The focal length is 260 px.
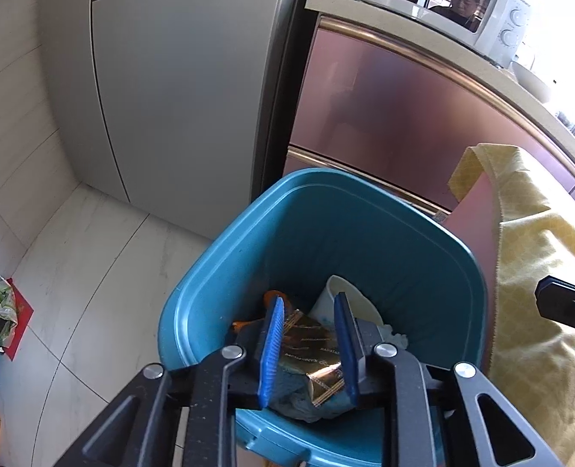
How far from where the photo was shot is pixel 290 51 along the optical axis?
433 mm

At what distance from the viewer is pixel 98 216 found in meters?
0.900

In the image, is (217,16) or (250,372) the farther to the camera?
(217,16)

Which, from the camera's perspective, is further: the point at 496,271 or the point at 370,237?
the point at 370,237

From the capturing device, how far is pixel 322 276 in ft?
0.925

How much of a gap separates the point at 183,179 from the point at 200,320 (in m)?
0.612

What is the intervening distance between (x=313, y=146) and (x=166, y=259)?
0.625 m

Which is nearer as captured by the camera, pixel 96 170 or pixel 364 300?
pixel 364 300

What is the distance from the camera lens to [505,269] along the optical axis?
15.2cm

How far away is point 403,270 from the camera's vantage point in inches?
8.93

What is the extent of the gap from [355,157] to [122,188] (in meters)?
0.804

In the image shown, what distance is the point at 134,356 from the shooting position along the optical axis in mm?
653

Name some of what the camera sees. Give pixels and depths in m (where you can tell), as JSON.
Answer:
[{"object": "orange peel", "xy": [270, 296]}, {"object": "pink cabinet", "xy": [390, 121], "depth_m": 0.479}, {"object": "gold wrapper", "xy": [305, 351], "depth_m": 0.219}, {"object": "grey fridge", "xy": [176, 65], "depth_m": 0.423}, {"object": "blue trash bin", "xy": [203, 300], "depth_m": 0.157}, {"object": "paper cup", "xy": [350, 295]}]

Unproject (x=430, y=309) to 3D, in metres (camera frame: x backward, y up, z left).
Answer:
(-0.212, -0.071, -0.132)

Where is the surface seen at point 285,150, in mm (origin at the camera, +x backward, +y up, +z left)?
(-638, 208, 6)

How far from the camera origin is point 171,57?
411 millimetres

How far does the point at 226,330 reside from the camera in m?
0.225

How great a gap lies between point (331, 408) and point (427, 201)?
54.7 centimetres
